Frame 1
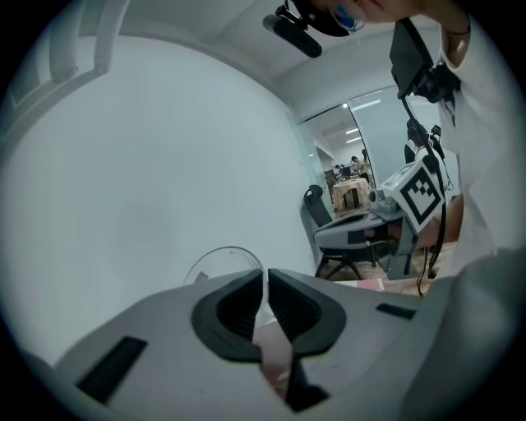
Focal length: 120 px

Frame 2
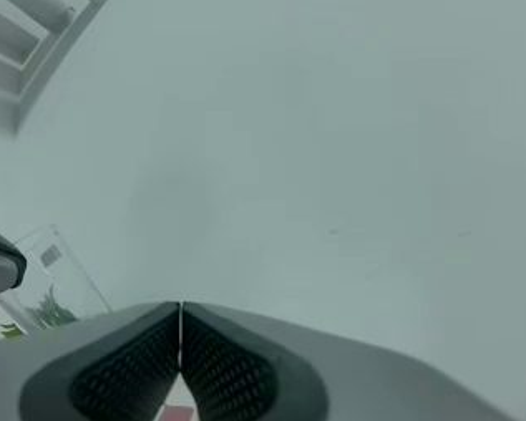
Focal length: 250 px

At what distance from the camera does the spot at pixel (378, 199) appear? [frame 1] About 0.5 ft.
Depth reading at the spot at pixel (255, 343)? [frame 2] Its depth is about 0.3 ft.
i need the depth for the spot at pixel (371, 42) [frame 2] 1.6 ft or so.
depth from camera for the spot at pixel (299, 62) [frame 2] Its depth is about 1.7 ft.
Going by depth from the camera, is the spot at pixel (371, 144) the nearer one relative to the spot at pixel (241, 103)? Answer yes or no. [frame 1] no
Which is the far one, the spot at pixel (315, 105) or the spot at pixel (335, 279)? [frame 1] That would be the spot at pixel (315, 105).
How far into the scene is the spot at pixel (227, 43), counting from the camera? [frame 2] About 1.8 ft from the camera.
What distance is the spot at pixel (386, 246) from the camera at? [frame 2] 1.6 ft or so.
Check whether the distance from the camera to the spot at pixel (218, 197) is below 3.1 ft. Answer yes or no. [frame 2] yes
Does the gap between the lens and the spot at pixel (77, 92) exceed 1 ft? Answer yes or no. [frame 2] yes
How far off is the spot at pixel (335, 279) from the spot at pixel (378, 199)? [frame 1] Estimated: 5.0 ft.
